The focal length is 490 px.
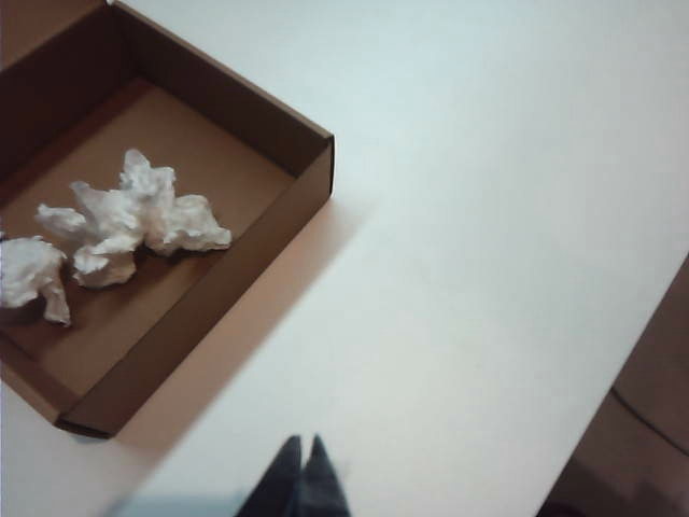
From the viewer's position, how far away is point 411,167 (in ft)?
1.173

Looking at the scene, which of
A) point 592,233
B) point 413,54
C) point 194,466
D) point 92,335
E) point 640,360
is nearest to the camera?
point 194,466

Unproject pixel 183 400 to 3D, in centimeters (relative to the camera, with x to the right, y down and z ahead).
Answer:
(-9.7, 8.0, 28.1)

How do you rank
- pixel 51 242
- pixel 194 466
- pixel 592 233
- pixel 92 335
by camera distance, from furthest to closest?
1. pixel 592 233
2. pixel 51 242
3. pixel 92 335
4. pixel 194 466

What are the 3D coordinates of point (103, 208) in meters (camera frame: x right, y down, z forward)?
(-0.142, -0.029, 0.280)

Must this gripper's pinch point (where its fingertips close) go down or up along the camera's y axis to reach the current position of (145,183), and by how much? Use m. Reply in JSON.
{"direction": "up", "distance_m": 0.083}

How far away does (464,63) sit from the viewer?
403 millimetres

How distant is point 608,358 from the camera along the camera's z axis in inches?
12.06

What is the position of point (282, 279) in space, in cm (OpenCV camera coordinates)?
(-4.6, 1.3, 31.5)

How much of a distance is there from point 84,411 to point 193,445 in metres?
0.065

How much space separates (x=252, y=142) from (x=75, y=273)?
0.142 metres

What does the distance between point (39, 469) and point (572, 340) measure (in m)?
0.315

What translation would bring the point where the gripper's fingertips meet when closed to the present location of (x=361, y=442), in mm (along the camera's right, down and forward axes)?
(13, 65, 182)

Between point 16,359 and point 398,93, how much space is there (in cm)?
30.8

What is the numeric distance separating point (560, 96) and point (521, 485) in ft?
0.962

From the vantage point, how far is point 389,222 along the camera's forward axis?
13.27 inches

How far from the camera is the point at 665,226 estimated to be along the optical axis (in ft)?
1.146

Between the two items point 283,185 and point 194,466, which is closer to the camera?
point 194,466

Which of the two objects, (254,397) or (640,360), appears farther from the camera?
(640,360)

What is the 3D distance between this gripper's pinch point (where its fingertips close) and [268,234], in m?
0.202

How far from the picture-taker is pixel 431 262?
0.327 metres

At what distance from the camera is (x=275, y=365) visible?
0.292 meters

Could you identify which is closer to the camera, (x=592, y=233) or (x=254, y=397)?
(x=254, y=397)

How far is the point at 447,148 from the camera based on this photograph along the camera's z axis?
0.366 meters

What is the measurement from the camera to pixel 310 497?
8.1 centimetres

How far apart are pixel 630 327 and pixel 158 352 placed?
0.286 m

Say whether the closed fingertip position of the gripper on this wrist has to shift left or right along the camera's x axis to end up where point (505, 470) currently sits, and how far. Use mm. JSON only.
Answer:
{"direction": "right", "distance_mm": 94}
